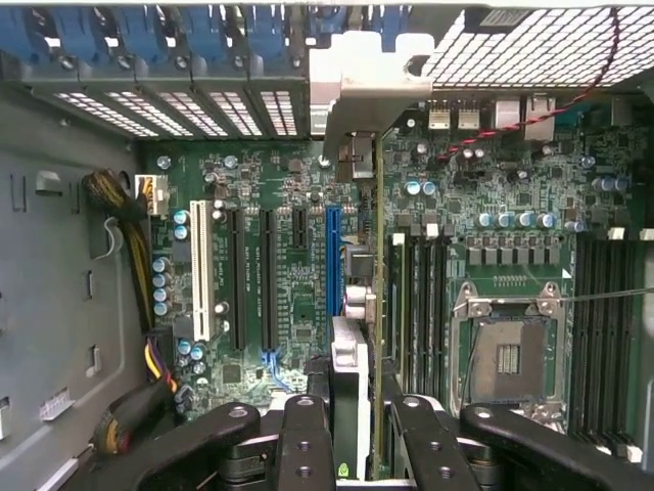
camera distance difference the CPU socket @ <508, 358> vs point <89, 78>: 12.3 cm
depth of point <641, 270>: 26.3 cm
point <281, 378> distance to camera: 26.1 cm
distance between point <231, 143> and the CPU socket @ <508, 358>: 22.7 cm
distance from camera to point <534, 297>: 26.2 cm
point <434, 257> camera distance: 25.6 cm
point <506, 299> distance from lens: 25.6 cm
